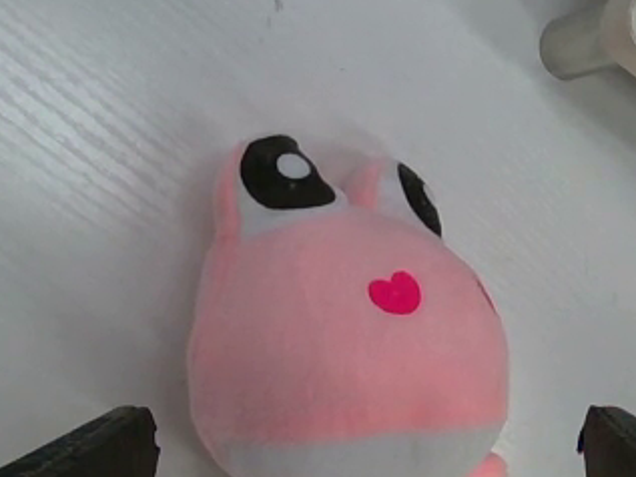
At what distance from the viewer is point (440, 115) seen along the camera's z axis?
305 mm

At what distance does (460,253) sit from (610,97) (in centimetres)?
9.6

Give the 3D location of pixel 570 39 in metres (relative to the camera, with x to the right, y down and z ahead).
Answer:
(0.098, -0.076, 0.304)

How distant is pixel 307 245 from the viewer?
21.8 centimetres

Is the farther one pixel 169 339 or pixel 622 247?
pixel 622 247

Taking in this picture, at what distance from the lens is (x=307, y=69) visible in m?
0.288

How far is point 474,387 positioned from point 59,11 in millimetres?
173

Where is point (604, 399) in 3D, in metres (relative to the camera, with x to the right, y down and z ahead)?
(0.128, 0.071, 0.333)

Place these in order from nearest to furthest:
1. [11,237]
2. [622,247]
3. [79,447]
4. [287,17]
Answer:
1. [79,447]
2. [11,237]
3. [287,17]
4. [622,247]

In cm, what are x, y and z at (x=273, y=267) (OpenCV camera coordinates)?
(-1.1, 0.8, 21.5)

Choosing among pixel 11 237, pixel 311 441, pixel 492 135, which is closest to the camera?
pixel 311 441

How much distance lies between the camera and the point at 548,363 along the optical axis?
1.059ft

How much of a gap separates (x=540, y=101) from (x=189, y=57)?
139 mm

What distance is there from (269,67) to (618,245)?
6.57 inches

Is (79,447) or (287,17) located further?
(287,17)

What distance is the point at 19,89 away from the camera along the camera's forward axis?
25.8 centimetres

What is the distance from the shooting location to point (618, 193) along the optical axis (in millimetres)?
332

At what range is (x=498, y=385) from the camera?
0.750 ft

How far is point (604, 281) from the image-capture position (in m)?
0.331

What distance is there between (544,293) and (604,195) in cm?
5.1

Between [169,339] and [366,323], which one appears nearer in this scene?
[366,323]

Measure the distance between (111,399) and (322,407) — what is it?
0.097m

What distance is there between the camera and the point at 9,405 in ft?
0.843
